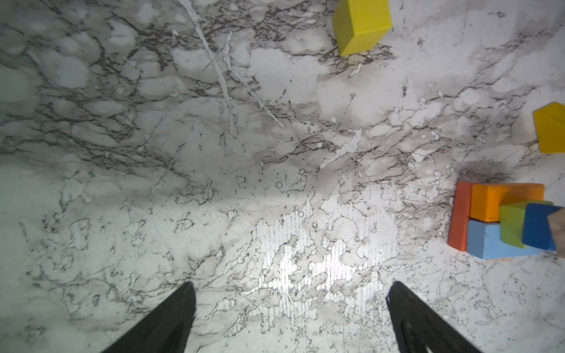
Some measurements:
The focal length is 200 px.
lateral delta fingertips to the yellow block at pixel 362,17
Report lengths in inches. Answer: right 2.1 inches
Robot self-check: advance 9.8 inches in gripper direction; still short of the yellow block at pixel 362,17? Answer: no
